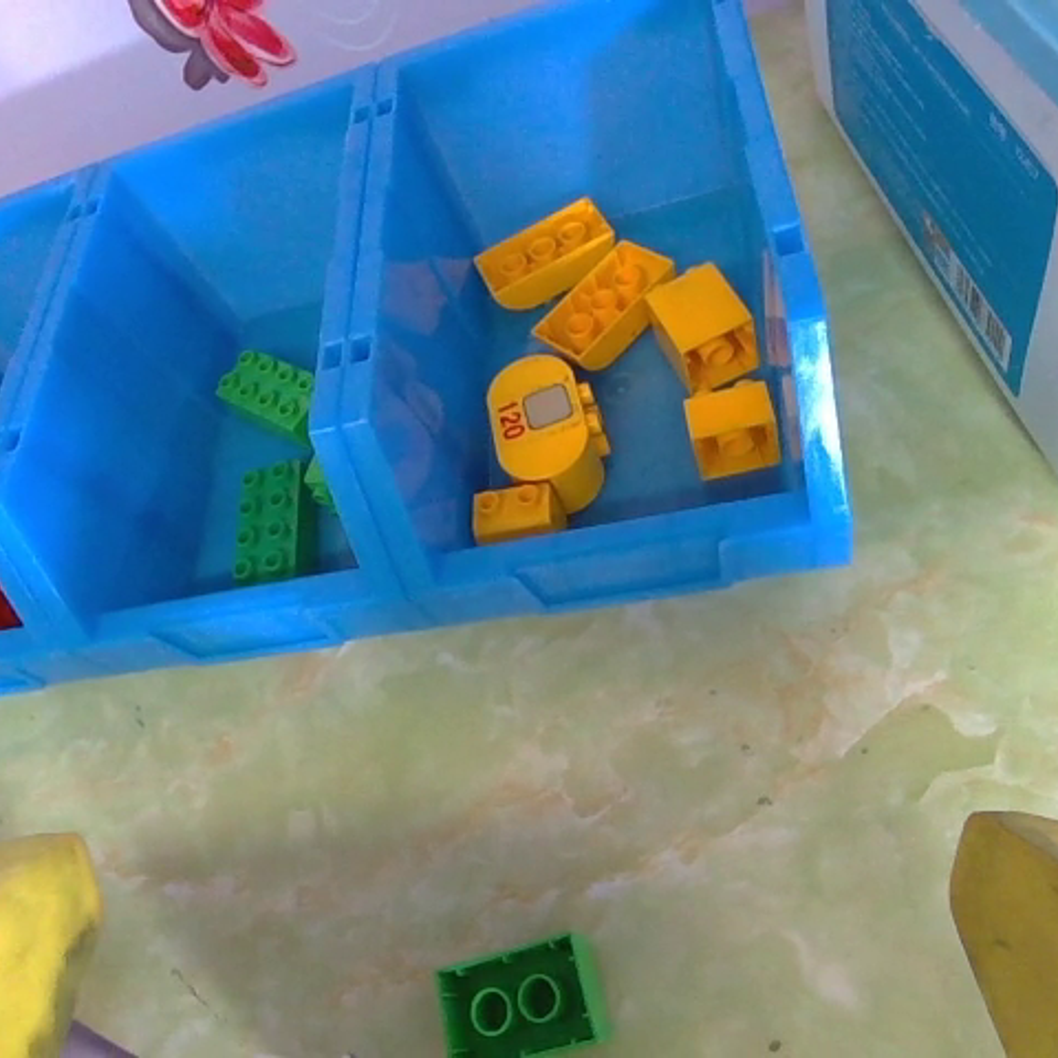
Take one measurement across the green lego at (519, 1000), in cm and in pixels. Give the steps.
Actual span ≈ 5.0 cm
Opposite edges: (445, 1016), (598, 985)
Span in the image = √((598 − 445)² + (1016 − 985)²) = 156 px
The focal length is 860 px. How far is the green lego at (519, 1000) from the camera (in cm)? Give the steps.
Distance = focal length × actual span ÷ span in the image = 860 × 5.0 ÷ 156 = 27.6 cm
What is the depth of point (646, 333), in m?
0.394
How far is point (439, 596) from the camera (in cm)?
31.0
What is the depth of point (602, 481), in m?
0.363
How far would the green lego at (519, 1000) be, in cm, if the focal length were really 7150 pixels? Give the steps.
Distance = focal length × actual span ÷ span in the image = 7150 × 5.0 ÷ 156 = 229.2 cm
